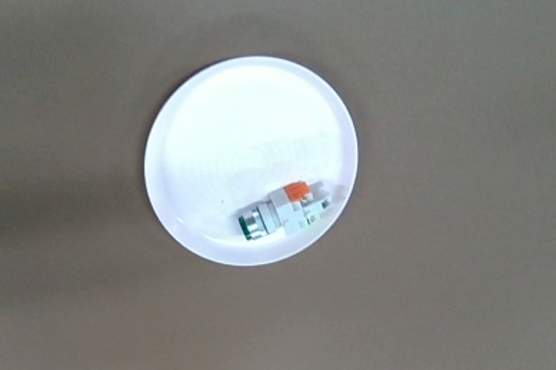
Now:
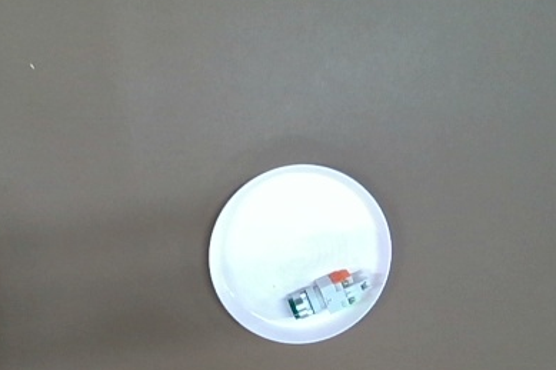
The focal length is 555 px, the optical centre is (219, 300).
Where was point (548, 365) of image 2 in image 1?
[510, 275]
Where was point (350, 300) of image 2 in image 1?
[309, 220]
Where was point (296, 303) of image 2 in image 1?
[247, 223]
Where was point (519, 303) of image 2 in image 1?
[490, 213]
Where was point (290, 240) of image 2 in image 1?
[241, 148]
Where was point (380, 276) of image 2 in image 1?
[344, 189]
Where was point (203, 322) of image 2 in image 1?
[142, 243]
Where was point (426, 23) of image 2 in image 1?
out of view
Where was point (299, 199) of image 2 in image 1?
[251, 98]
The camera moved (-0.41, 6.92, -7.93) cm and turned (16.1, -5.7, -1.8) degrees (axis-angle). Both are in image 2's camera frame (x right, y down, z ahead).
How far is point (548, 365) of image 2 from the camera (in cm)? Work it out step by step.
Same point in image 1: (510, 275)
Lens distortion: small
Without the rotation = (510, 275) rotated by (-16.1, 5.7, 1.8) degrees = (593, 448)
Shift in y = 448 - 365 = 83 px
Pixels from centre = 448 - 300 = 148 px
Depth = (focal length × move down - pixels from centre × move ahead) / shift = (555 × 6.92 - 148 × (-7.93)) / 83 = (3840.6 - (-1173.64)) / 83 = 5014.24 / 83 = 60.4 cm
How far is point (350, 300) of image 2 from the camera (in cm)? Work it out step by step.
Same point in image 1: (309, 220)
Lens distortion: small
Without the rotation = (309, 220) rotated by (-16.1, 5.7, 1.8) degrees = (367, 381)
Shift in y = 381 - 300 = 81 px
Pixels from centre = 381 - 300 = 81 px
Depth = (focal length × move down - pixels from centre × move ahead) / shift = (555 × 6.92 - 81 × (-7.93)) / 81 = (3840.6 - (-642.33)) / 81 = 4482.93 / 81 = 55.3 cm
